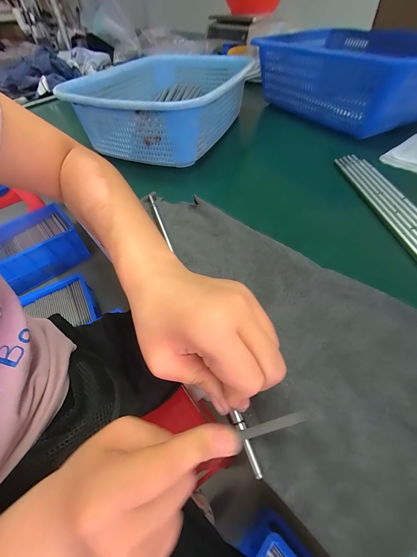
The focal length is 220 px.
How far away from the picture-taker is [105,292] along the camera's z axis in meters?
1.109

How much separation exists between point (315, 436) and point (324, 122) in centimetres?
52.4

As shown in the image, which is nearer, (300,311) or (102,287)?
(300,311)

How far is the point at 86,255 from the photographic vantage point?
43.01 inches

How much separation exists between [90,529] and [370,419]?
0.161 m

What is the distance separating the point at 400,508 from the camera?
112 mm

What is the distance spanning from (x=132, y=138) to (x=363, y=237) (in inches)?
18.60

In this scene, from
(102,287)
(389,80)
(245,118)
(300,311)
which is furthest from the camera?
(102,287)

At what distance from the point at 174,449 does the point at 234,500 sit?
2.278 ft

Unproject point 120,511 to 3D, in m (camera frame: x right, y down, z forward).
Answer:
(-0.043, 0.114, 0.110)

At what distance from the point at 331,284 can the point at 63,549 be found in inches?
9.79

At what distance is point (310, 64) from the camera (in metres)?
0.370

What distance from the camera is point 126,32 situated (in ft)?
2.427

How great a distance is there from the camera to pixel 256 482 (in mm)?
622

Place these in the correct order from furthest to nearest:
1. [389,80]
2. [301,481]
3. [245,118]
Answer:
[245,118]
[389,80]
[301,481]

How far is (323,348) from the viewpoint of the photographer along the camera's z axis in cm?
16.4

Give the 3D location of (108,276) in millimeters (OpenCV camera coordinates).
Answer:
(-500, -12, 1119)

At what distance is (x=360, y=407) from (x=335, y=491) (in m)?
0.049

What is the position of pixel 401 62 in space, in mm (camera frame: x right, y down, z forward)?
(240, -269, 277)

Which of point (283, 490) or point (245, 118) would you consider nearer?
point (283, 490)

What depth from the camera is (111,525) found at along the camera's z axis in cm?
10.7

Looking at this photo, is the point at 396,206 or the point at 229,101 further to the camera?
the point at 229,101

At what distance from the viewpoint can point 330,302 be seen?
7.30 inches
